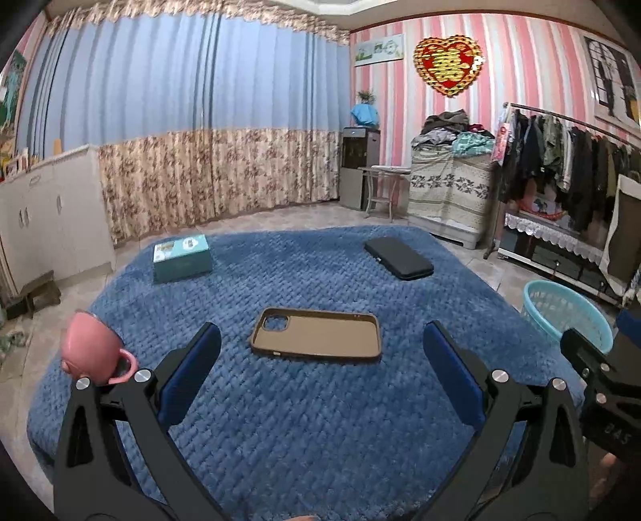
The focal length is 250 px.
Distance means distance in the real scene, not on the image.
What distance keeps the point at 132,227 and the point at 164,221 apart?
353 millimetres

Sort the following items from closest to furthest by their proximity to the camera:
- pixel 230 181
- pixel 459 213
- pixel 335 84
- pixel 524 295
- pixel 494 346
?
1. pixel 494 346
2. pixel 524 295
3. pixel 459 213
4. pixel 230 181
5. pixel 335 84

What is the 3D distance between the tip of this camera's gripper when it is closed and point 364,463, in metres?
0.14

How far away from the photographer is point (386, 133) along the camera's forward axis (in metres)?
2.76

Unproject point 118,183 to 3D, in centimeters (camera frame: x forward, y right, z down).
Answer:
(162.1, -183.5, -64.9)

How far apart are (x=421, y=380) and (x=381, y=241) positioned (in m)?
0.35

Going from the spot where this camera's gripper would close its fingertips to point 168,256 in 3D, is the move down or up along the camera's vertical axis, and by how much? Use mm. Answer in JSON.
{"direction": "up", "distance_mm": 33}

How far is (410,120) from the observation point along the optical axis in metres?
2.46

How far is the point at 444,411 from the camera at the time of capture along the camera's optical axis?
184 mm

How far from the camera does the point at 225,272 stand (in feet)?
1.40

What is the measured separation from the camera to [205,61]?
168.0cm

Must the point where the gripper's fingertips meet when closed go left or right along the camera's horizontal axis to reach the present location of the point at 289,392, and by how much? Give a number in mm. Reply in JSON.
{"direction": "left", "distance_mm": 30}

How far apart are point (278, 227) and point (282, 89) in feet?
5.31

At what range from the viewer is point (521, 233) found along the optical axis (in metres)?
1.58

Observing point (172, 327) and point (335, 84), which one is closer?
point (172, 327)

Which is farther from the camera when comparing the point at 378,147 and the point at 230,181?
the point at 378,147

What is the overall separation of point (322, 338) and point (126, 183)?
2391 mm

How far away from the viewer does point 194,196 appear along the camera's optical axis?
2.20 m

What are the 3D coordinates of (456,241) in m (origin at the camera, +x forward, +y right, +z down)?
(2.078, 1.281, -0.129)

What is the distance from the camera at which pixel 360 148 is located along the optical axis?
2.80 metres

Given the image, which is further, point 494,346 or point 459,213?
point 459,213

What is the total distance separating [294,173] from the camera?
9.412ft

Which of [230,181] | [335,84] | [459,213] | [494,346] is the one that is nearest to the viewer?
[494,346]

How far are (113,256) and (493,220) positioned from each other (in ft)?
10.94

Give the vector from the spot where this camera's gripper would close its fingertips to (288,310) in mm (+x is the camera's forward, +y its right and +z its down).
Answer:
(193, -43, 39)

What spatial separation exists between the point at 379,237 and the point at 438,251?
0.14 metres

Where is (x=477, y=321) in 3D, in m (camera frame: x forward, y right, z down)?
(0.302, 0.230, 0.097)
